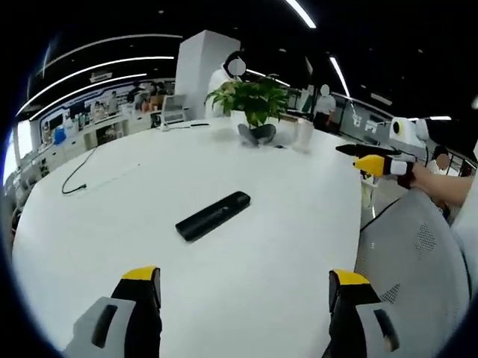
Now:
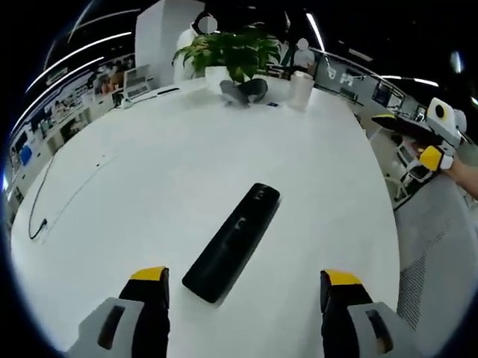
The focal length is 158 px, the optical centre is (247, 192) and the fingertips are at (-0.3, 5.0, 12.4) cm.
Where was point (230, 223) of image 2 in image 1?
[214, 208]
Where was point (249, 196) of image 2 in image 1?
[233, 197]
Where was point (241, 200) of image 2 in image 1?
[226, 196]
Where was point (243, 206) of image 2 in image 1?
[226, 201]
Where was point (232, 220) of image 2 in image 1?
[217, 206]
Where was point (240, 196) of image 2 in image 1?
[226, 195]
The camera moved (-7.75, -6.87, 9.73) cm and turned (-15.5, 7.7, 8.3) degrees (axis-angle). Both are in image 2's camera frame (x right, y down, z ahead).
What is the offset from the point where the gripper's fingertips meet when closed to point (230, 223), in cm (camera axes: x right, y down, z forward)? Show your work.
Match in image 1: (214, 208)
Lens distortion: small
Corrected for the turn = (214, 208) rotated by (15.5, -7.7, -8.3) degrees = (190, 171)
Shift in y = 171 - 223 = -52 px
Pixels from centre = 171 - 192 = -21 px
Depth = (focal length · move down - pixels from centre · move ahead) / shift = (158 · (-6.87) - (-21) · 9.73) / (-52) = (-1085.46 - (-204.33)) / (-52) = -881.13 / (-52) = 16.9 cm
Right of the camera = (x - centre x) · depth / focal length = (230 - 247) · 16.9 / 158 = -1.8 cm
Down from the camera = (y - centre y) · depth / focal length = (223 - 192) · 16.9 / 158 = 3.3 cm
Offset = (right, down, depth) - fingertips = (-1.8, 3.3, 16.9) - (-0.3, 5.0, 12.4) = (-1.5, -1.7, 4.5) cm
If I closed now, would that point be between the fingertips? no
